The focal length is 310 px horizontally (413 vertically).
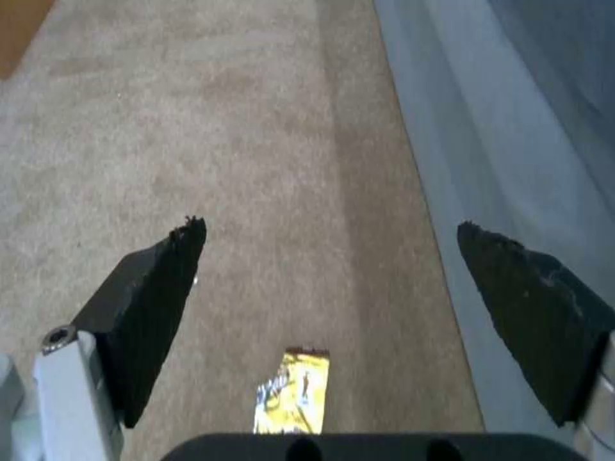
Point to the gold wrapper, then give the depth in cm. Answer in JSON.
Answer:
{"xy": [294, 390], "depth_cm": 33.1}

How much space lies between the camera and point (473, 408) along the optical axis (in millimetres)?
338

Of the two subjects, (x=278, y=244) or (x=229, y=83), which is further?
(x=229, y=83)

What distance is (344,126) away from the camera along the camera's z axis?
54.1 cm

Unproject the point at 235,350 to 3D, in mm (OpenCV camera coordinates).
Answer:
(-90, 110, 384)

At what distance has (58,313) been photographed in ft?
1.382

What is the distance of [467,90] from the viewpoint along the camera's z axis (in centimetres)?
25.9

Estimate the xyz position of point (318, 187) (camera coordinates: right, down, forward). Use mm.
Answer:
(16, -52, 486)

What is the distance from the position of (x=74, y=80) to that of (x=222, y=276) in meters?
0.525

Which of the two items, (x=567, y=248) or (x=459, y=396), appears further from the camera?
(x=459, y=396)

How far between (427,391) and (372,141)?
0.999ft

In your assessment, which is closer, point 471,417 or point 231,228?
point 471,417

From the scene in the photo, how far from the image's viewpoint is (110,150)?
555 mm

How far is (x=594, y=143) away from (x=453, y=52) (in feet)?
0.523

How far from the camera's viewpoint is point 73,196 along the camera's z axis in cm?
51.2

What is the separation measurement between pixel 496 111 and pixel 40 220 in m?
0.628

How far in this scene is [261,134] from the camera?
1.795ft

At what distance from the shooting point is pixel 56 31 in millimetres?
749
